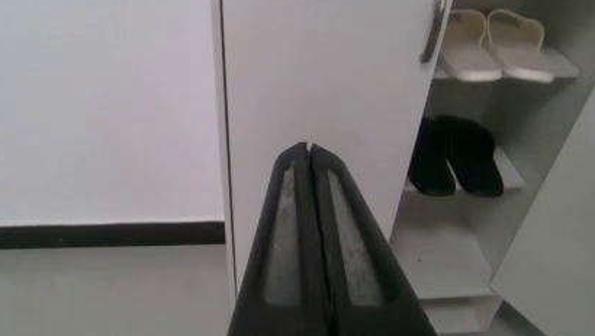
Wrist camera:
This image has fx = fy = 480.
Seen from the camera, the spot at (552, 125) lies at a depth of 72.4 cm.
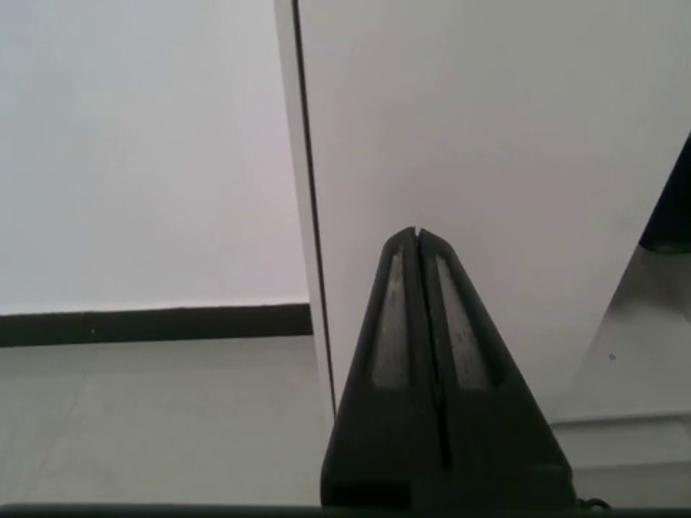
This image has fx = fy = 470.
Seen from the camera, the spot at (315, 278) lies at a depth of 32.5 cm.
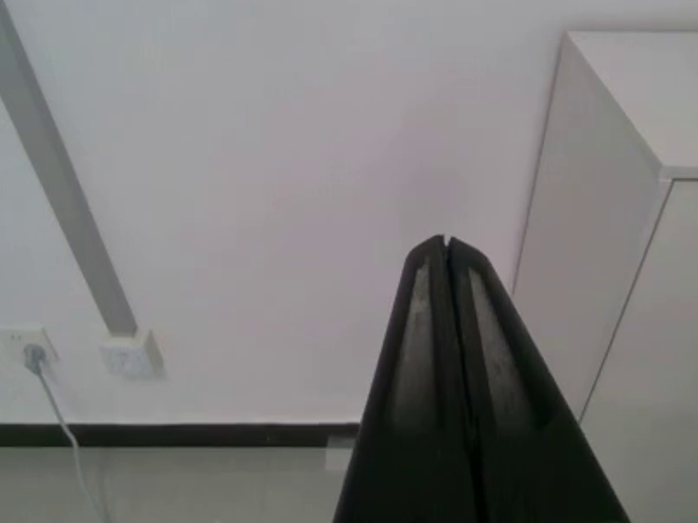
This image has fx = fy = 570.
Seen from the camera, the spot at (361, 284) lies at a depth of 76.2 cm.
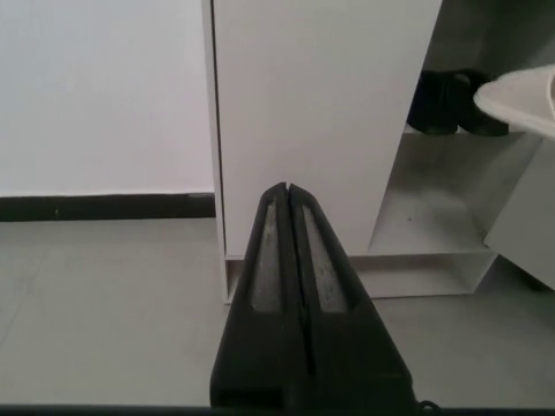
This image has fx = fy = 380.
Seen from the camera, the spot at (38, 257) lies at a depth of 77.2 cm.
